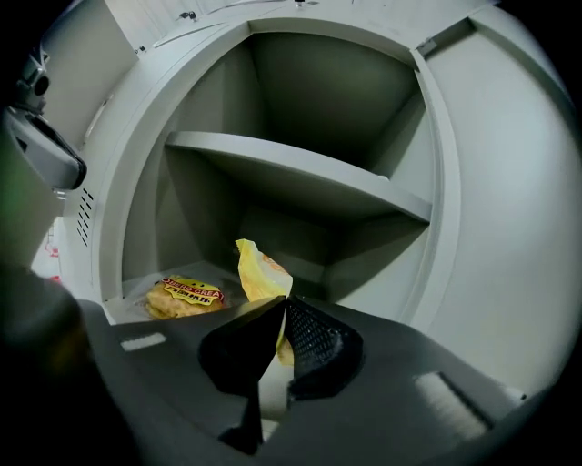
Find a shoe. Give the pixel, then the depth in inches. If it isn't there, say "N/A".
N/A
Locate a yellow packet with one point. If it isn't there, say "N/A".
(259,273)
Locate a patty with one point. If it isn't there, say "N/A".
N/A
